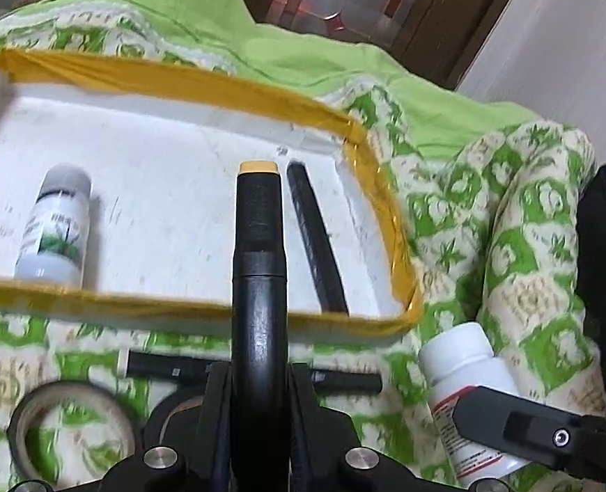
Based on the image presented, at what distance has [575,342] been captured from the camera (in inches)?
8.50

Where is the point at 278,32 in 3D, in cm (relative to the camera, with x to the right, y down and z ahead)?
(-2.7, -29.2, 53.2)

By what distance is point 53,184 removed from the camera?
0.636 feet

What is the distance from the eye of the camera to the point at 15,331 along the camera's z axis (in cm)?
16.7

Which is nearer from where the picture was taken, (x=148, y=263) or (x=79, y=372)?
(x=79, y=372)

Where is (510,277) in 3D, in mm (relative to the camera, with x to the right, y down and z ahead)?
(136, 19, 256)

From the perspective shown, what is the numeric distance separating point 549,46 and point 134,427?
4.164ft

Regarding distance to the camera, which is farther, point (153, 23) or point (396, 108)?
point (396, 108)

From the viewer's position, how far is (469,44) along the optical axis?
1.073m

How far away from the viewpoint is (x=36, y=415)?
0.491 ft

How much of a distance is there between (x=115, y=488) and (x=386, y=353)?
0.218 m

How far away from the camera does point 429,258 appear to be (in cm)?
34.0

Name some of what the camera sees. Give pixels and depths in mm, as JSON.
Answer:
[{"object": "small grey-capped bottle", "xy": [57, 225], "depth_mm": 180}, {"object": "yellow-rimmed white tray", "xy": [151, 302], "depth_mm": 176}, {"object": "black pen-like stick", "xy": [318, 235], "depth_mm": 289}, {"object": "black marker", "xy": [259, 270], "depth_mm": 111}, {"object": "tape roll", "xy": [74, 427], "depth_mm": 156}]

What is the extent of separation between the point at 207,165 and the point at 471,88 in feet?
3.593

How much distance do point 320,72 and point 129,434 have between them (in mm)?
408

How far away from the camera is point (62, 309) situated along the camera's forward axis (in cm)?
17.1

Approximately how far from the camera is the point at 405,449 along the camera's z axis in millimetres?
220
